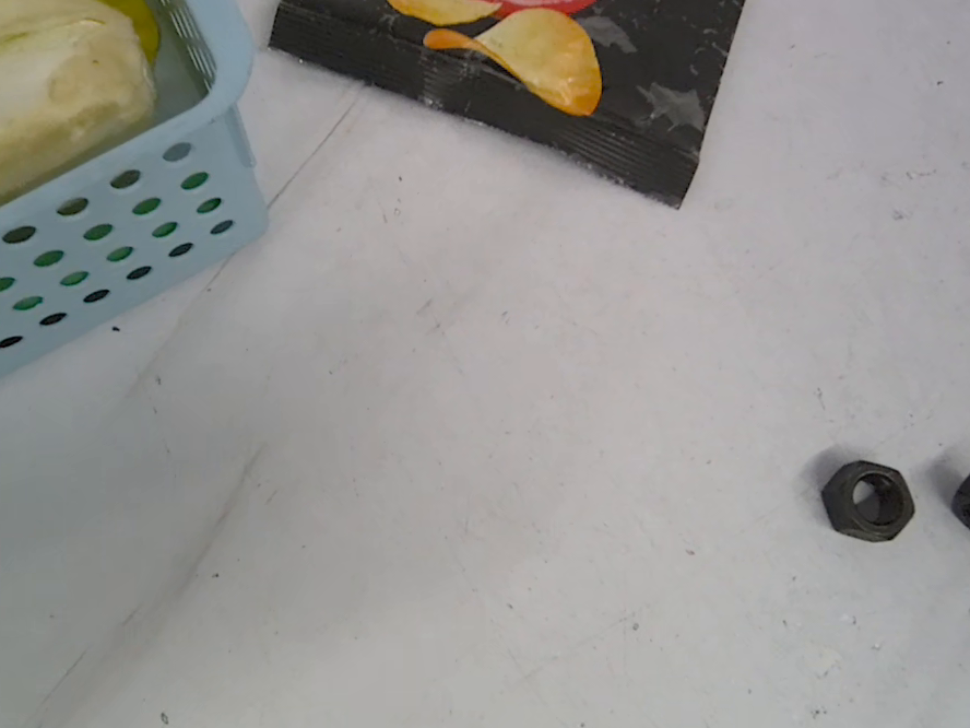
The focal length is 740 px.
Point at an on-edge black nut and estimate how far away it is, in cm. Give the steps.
Position in the image: (871, 506)
Edges: (828, 515), (908, 488)
Size in the image = √((908 - 828)² + (515 - 488)²) = 84 px
Actual size ≈ 2.5 cm
Depth = focal length × actual size / size in the image = 740 × 2.5 / 84 = 22.0 cm
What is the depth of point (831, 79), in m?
0.27
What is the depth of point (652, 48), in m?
0.26
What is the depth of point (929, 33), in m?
0.27
